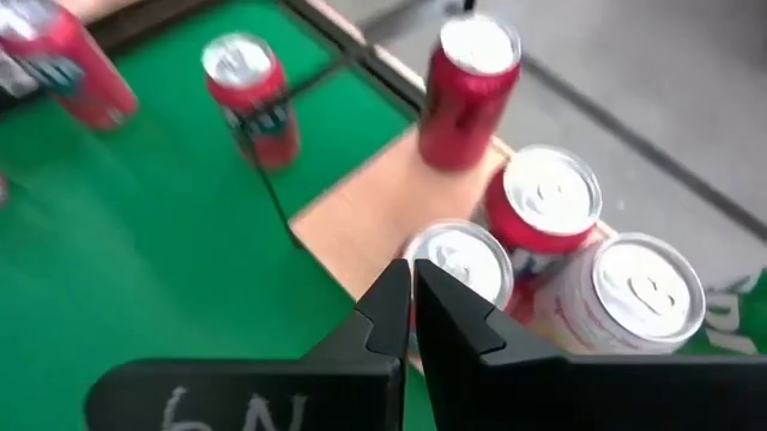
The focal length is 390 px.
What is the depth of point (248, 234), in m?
0.378
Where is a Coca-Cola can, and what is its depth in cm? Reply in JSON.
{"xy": [542, 193], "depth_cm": 21.4}
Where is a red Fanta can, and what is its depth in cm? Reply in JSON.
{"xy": [246, 79], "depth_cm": 30.7}
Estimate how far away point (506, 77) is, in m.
0.259
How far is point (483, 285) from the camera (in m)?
0.190
